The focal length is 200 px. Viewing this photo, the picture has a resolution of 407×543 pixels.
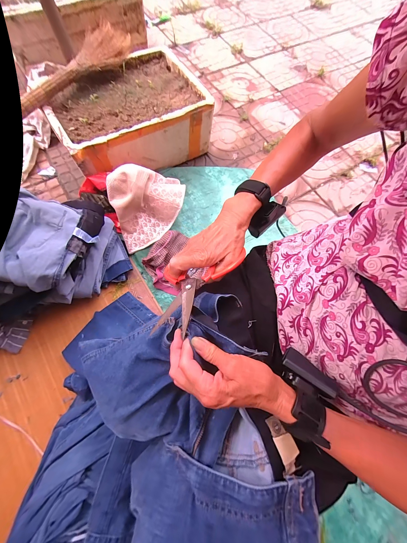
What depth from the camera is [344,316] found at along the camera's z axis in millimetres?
252

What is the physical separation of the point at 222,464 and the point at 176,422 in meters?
0.080

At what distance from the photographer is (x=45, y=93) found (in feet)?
2.299

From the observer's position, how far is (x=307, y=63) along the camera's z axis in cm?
121.6

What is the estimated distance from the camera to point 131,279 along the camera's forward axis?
0.715m

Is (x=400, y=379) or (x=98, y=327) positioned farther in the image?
(x=98, y=327)

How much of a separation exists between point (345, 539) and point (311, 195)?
110.2 centimetres

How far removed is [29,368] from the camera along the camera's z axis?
0.621m

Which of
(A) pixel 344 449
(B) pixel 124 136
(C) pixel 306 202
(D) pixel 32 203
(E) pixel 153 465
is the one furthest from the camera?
(C) pixel 306 202

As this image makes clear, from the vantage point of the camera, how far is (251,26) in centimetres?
125.2

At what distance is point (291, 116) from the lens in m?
0.977

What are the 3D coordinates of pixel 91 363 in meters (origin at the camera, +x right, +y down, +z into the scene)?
(-0.162, 0.133, 0.292)

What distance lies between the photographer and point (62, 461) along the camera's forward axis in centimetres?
47.0

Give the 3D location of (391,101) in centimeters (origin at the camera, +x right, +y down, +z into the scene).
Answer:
(18.9, -17.0, 20.4)

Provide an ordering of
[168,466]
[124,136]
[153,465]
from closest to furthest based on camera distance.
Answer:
[168,466], [153,465], [124,136]

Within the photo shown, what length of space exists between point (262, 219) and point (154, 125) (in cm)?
59.4

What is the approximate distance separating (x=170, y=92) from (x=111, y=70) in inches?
10.27

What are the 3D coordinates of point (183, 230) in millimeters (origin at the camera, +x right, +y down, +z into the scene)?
(-77, -161, 789)

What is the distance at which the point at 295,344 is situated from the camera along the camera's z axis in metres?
0.313

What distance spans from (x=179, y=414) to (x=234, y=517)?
115 mm

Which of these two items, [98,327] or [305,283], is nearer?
[305,283]

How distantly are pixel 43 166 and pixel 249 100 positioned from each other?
104.5 centimetres

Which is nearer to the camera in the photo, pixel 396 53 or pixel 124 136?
pixel 396 53
